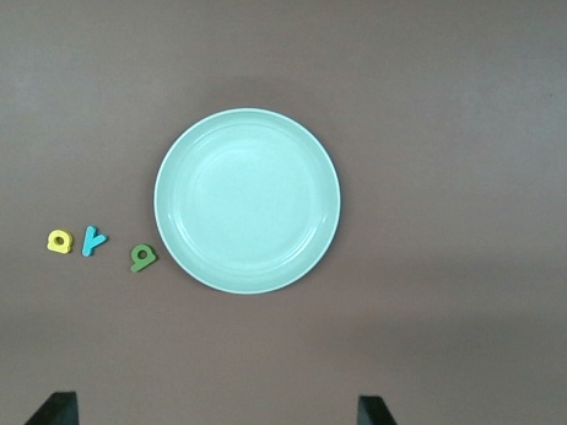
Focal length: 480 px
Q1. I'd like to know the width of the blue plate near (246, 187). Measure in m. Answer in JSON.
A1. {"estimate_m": 0.20}

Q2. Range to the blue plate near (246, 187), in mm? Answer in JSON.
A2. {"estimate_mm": 524}

